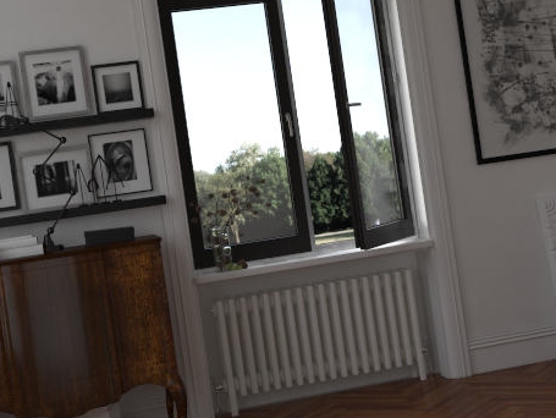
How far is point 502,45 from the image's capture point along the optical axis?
7.03 meters

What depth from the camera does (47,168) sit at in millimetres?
6469

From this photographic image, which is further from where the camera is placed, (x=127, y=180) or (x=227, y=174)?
(x=227, y=174)

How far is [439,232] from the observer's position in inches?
273

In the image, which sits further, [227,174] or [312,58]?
[312,58]

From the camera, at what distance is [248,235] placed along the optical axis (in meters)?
7.02

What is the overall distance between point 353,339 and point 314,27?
13.6 ft

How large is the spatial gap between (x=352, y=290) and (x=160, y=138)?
5.18 ft

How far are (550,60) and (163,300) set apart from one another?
3048 mm

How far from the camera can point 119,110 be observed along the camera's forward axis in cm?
654

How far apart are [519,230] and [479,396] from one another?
1.24 m

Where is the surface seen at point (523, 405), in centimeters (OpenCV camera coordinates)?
(137, 109, 603)

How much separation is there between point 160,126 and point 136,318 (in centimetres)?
127

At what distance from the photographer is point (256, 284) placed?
713cm

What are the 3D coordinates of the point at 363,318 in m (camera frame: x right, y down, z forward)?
(0.56, 0.72, 7.13)

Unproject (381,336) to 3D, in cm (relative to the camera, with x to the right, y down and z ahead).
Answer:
(67, 82, 703)

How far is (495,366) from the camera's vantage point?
23.1 ft

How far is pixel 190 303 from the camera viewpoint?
6.64m

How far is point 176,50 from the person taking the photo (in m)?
6.92

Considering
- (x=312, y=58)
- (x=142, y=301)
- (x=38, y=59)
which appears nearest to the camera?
(x=142, y=301)

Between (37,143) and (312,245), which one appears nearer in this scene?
(37,143)

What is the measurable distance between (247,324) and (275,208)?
2.54 feet

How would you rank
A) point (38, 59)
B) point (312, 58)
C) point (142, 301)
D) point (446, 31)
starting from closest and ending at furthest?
1. point (142, 301)
2. point (38, 59)
3. point (446, 31)
4. point (312, 58)
